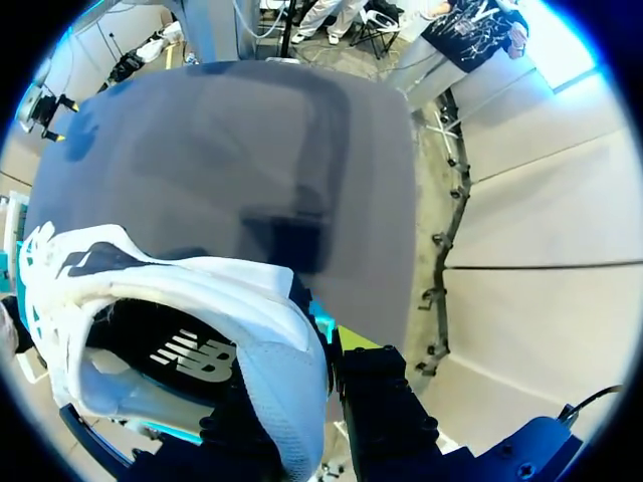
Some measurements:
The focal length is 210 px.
Operator: So how far away from us is pixel [336, 86] in this picture, in meters?
Robot: Around 0.476 m.
Operator: What's the depth of pixel [429, 130] in this frame, in meters?
Robot: Around 1.489 m.
Operator: Camera-to-pixel [403, 222] range, in meters?
Robot: Around 0.480 m.
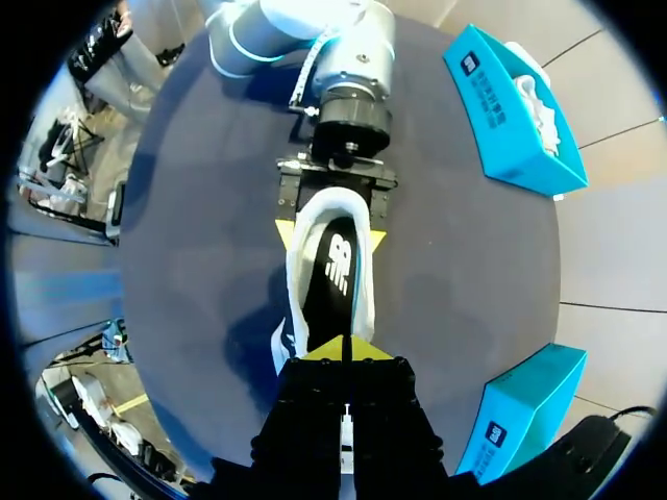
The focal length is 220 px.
Operator: So how far away from us is pixel [447, 374] in this picture, in meters?
Robot: Around 0.304 m.
Operator: What's the depth of the dark insole at [337, 266] in this frame, in meters?
Robot: Around 0.235 m.
Operator: Camera-to-pixel [168, 240] range, in meters?
Robot: Around 0.230 m.
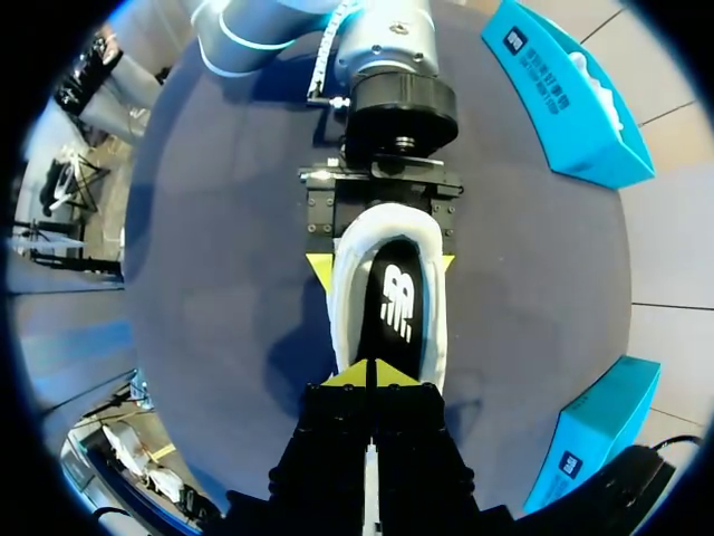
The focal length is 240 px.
Operator: So how far away from us is the insole at [398, 304] in this picture, in meters?
Robot: Around 0.187 m.
Operator: What's the depth of pixel [230, 295] in this frame, in meters?
Robot: Around 0.209 m.
Operator: Camera-to-pixel [507, 255] range, in meters?
Robot: Around 0.247 m.
